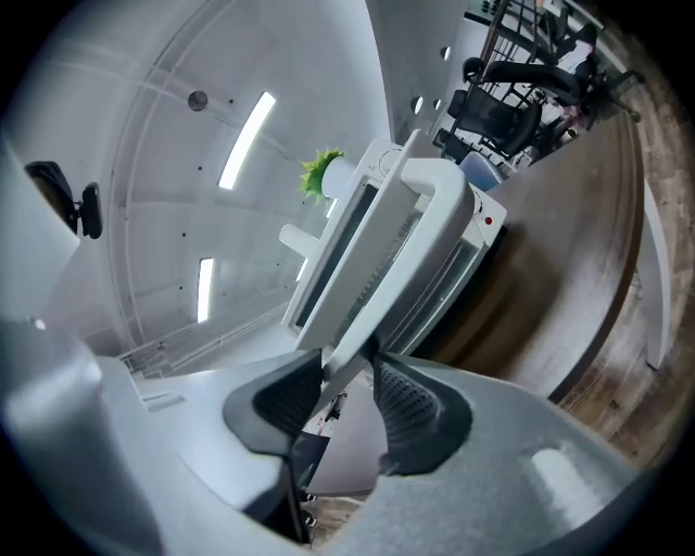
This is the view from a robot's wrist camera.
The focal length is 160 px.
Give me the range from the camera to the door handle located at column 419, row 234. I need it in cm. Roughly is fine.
8 cm
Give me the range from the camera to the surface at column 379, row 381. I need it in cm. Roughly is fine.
10 cm
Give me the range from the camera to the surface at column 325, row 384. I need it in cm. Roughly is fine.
10 cm
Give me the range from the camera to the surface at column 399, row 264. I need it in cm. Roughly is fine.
8 cm
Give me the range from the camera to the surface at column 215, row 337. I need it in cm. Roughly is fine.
281 cm
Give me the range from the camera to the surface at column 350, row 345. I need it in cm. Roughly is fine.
10 cm
